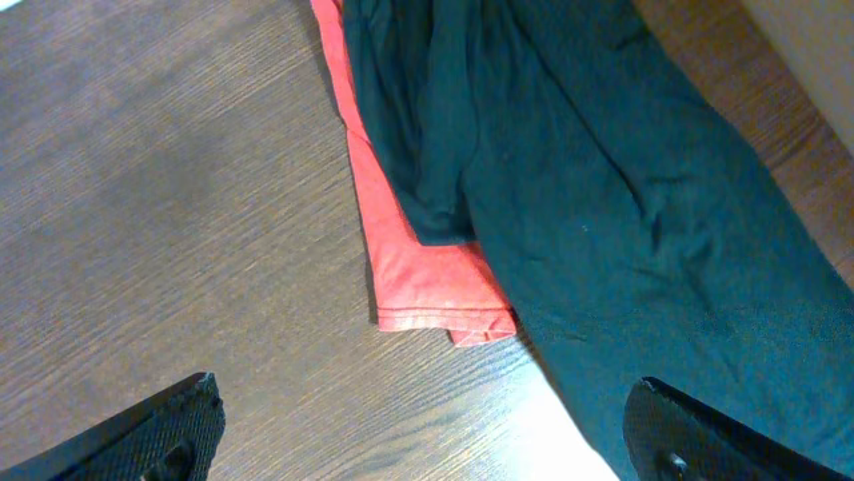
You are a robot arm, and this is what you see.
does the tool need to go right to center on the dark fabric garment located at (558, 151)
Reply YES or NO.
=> YES
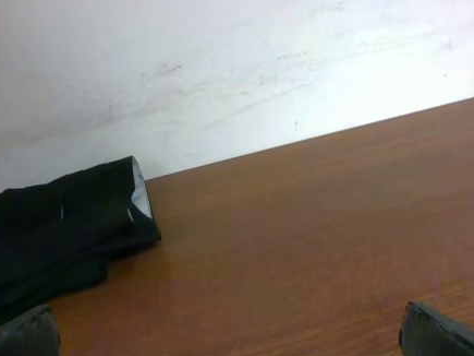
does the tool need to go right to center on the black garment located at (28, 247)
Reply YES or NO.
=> NO
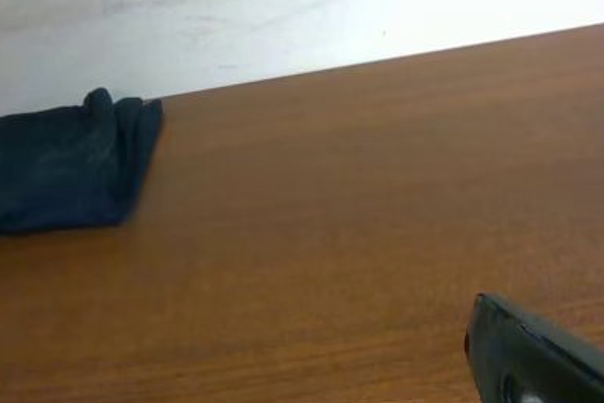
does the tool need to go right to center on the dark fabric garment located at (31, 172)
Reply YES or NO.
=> NO
